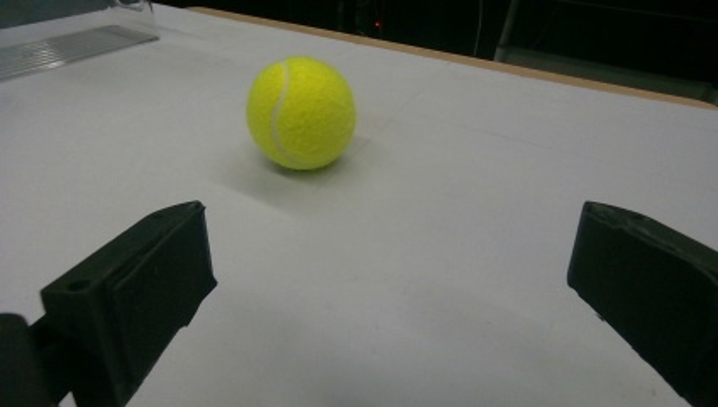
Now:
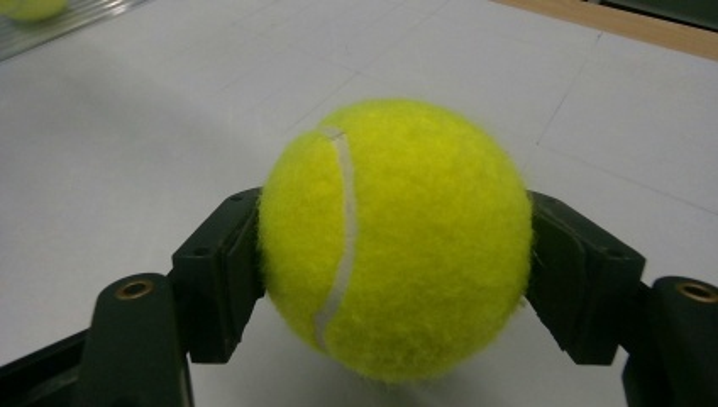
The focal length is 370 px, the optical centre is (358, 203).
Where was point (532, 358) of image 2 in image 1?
[387, 193]
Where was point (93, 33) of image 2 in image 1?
[87, 63]
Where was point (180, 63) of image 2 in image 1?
[157, 77]
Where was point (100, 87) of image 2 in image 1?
[96, 89]
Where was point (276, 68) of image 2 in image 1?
[229, 79]
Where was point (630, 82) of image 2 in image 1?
[466, 83]
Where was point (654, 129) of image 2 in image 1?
[476, 103]
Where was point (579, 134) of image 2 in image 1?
[430, 106]
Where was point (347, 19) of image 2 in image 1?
[281, 56]
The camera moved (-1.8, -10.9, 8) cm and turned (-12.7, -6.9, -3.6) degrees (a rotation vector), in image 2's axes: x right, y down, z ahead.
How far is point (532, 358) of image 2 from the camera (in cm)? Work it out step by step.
Match in image 1: (387, 193)
Lens distortion: small
With the camera's turn undone = (387, 193) rotated by (12.7, 6.9, 3.6) degrees = (438, 111)
Parallax in y = 111 − 358 = -247 px
Pixels from centre = 111 − 203 = -92 px
Depth = (focal length × move down − pixels from centre × move ahead) ÷ parallax = (370 × (-10.9) − (-92) × 8) ÷ (-247) = (-4033 − (-736)) ÷ (-247) = -3297 ÷ (-247) = 13.3 cm
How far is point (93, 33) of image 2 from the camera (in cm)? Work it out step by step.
Match in image 1: (87, 63)
Lens distortion: small
With the camera's turn undone = (87, 63) rotated by (12.7, 6.9, 3.6) degrees = (135, -42)
Parallax in y = -42 − 33 = -75 px
Pixels from centre = -42 − 203 = -245 px
Depth = (focal length × move down − pixels from centre × move ahead) ÷ parallax = (370 × (-10.9) − (-245) × 8) ÷ (-75) = (-4033 − (-1960)) ÷ (-75) = -2073 ÷ (-75) = 27.6 cm
